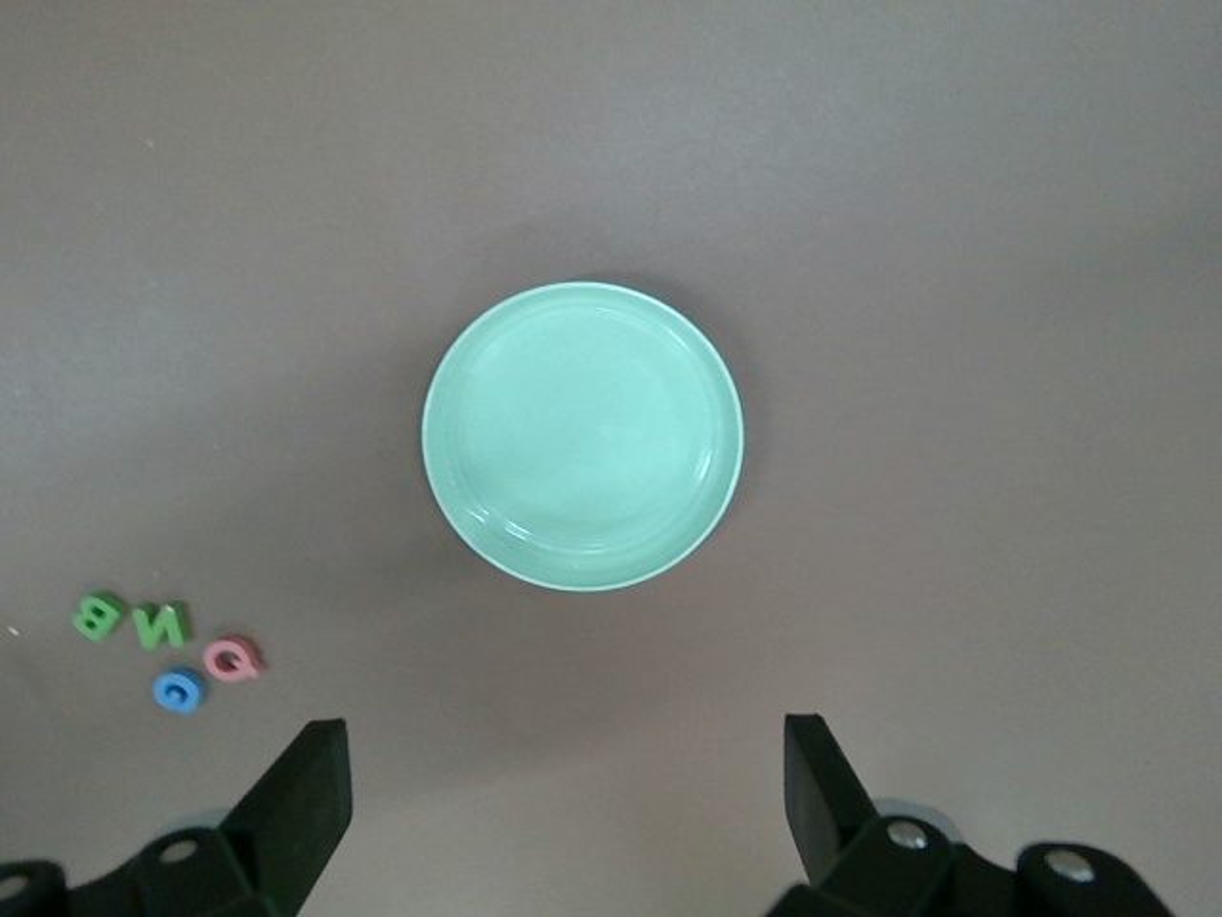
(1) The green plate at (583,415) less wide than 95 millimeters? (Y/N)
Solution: N.
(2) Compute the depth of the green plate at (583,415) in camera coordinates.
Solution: Around 47.4 centimeters.
